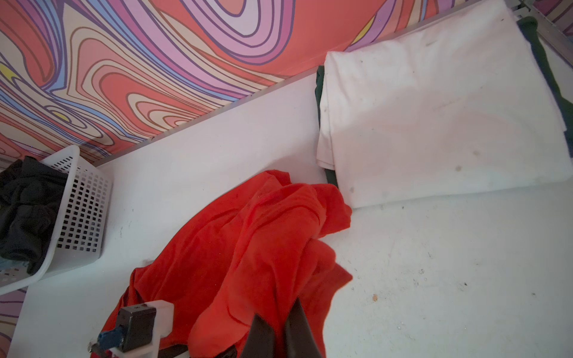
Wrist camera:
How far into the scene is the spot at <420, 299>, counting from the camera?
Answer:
0.237 m.
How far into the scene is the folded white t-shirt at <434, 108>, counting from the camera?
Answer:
0.268 m.
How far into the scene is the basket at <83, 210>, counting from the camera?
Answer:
0.429 m.
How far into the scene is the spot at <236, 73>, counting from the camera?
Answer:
0.436 m.
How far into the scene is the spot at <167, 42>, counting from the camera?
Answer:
0.370 m.
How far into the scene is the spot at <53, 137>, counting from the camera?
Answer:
0.521 m.
